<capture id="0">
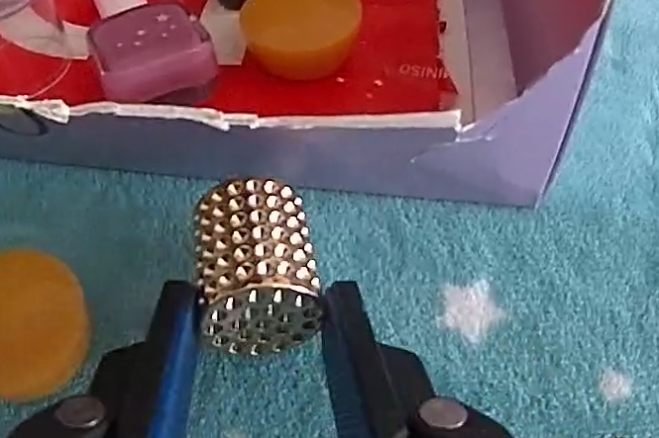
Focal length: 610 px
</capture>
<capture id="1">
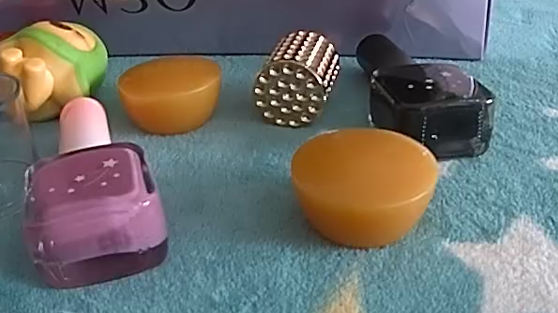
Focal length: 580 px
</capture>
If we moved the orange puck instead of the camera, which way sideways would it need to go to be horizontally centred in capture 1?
left
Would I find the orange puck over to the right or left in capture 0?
left
